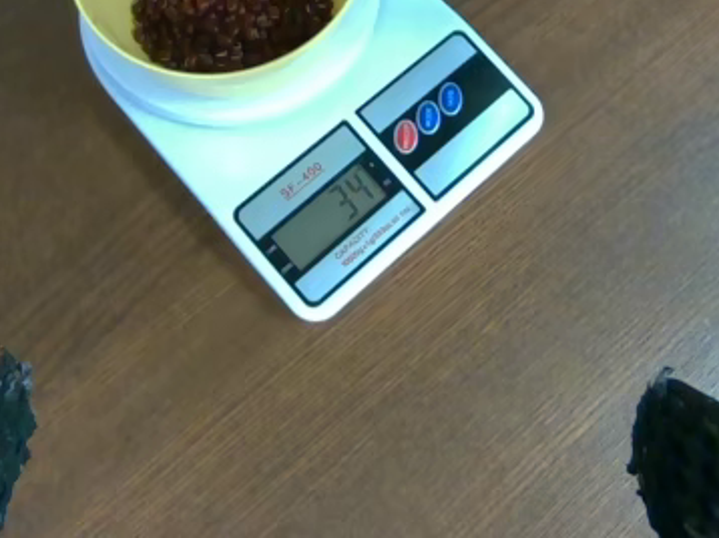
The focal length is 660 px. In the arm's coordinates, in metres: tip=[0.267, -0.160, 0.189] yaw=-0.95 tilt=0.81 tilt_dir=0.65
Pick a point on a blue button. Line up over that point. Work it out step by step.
Blue button: pixel (450, 93)
Where the gripper would land: (349, 413)
Error right in the picture ~ 0.047 m
Error up in the picture ~ 0.143 m
Picture right, in the arm's axes = (cos(yaw), sin(yaw)) = (cos(-0.95), sin(-0.95)) = (0.582, -0.813)
Picture up, in the arm's axes = (-sin(yaw), cos(yaw)) = (0.813, 0.582)
Move = error right * picture right + error up * picture up = 0.047 * (0.582, -0.813) + 0.143 * (0.813, 0.582) = (0.144, 0.045) m
Goal = tip + move = (0.267, -0.160) + (0.144, 0.045) = (0.411, -0.115) m
Length of the move = sqrt(0.144**2 + 0.045**2) = 0.151 m
Lined up before the move (within 0.02 m)? 0.151 >= 0.02, so no
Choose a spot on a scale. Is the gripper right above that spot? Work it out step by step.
Scale: pixel (326, 183)
Where the gripper would land: (349, 413)
Error right in the picture ~ -0.010 m
Error up in the picture ~ 0.097 m
Picture right, in the arm's axes = (cos(yaw), sin(yaw)) = (cos(-0.95), sin(-0.95)) = (0.582, -0.813)
Picture up, in the arm's axes = (-sin(yaw), cos(yaw)) = (0.813, 0.582)
Move = error right * picture right + error up * picture up = -0.010 * (0.582, -0.813) + 0.097 * (0.813, 0.582) = (0.073, 0.065) m
Goal = tip + move = (0.267, -0.160) + (0.073, 0.065) = (0.340, -0.095) m
Length of the move = sqrt(0.073**2 + 0.065**2) = 0.098 m
Lined up (within 0.02 m)? 0.098 >= 0.02, so no
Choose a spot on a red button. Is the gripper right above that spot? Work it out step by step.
Red button: pixel (406, 129)
Where the gripper would land: (349, 413)
Error right in the picture ~ 0.026 m
Error up in the picture ~ 0.124 m
Picture right, in the arm's axes = (cos(yaw), sin(yaw)) = (cos(-0.95), sin(-0.95)) = (0.582, -0.813)
Picture up, in the arm's axes = (-sin(yaw), cos(yaw)) = (0.813, 0.582)
Move = error right * picture right + error up * picture up = 0.026 * (0.582, -0.813) + 0.124 * (0.813, 0.582) = (0.116, 0.051) m
Goal = tip + move = (0.267, -0.160) + (0.116, 0.051) = (0.383, -0.109) m
Length of the move = sqrt(0.116**2 + 0.051**2) = 0.127 m
Lined up (within 0.02 m)? 0.127 >= 0.02, so no
